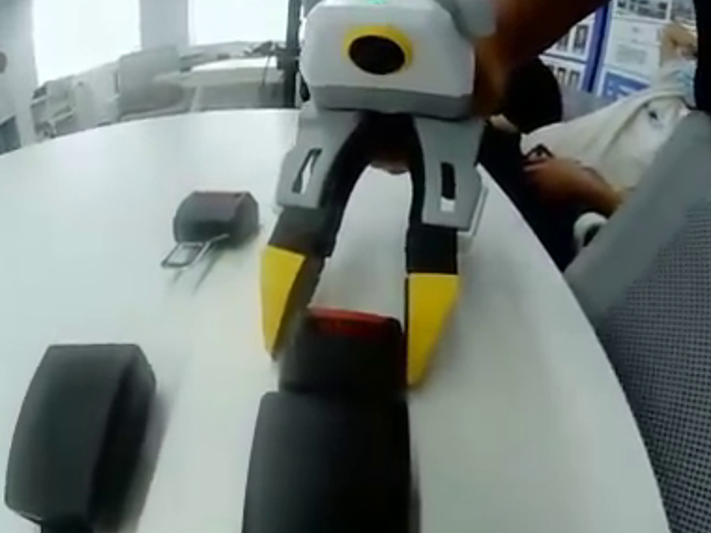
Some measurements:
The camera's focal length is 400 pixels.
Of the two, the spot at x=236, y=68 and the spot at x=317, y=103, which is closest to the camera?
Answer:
spot at x=317, y=103
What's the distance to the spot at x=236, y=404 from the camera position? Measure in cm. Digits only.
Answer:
15.3
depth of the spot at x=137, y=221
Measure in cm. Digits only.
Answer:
29.0
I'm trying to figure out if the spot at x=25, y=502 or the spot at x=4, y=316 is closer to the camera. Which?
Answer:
spot at x=25, y=502
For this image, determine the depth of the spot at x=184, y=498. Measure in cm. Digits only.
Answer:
11.4
